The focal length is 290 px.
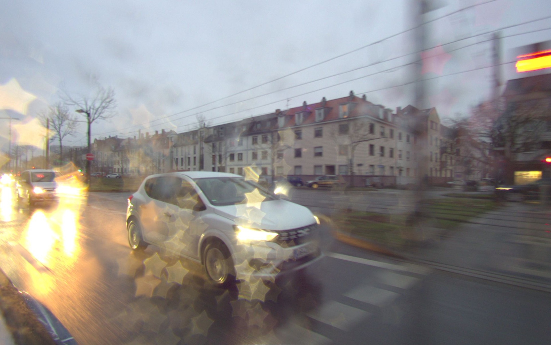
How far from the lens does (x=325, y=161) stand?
1784 inches

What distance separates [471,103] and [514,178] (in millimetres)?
13324

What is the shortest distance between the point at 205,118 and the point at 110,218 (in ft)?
83.0

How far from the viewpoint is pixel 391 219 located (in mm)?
8387

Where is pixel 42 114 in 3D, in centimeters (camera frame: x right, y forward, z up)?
(-2644, 3306, 635)

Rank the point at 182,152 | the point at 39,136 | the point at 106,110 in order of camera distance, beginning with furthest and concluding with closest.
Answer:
the point at 182,152, the point at 39,136, the point at 106,110

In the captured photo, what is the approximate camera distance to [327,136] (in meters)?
45.2

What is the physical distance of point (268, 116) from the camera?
61.2 metres

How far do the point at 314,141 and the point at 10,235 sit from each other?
4256cm

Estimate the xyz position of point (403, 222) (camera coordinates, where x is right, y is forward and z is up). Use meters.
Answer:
(3.70, 8.04, -1.40)

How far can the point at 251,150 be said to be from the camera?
5808 centimetres

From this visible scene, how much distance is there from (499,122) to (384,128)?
32.2 meters

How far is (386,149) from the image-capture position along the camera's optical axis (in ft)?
150

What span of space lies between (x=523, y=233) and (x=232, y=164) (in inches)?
2270

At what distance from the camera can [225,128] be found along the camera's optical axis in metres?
66.0

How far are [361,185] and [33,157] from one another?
190ft

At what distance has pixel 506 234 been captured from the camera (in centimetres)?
661

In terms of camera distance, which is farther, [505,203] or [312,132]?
[312,132]

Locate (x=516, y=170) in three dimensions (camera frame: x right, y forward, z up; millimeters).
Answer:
(30266, 35373, 90)

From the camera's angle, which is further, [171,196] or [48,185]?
[48,185]

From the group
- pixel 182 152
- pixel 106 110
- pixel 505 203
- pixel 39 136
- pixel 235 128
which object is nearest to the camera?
pixel 505 203

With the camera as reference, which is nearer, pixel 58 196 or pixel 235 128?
pixel 58 196

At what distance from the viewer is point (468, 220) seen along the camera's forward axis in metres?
8.39
